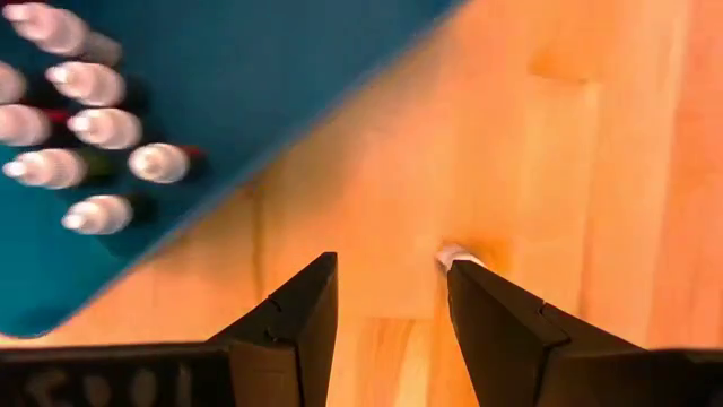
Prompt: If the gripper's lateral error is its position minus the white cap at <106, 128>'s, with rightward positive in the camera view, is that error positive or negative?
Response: positive

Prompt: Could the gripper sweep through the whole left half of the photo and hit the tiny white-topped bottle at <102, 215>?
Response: yes

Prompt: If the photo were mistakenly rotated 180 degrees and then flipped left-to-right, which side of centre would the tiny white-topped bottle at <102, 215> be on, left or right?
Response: left

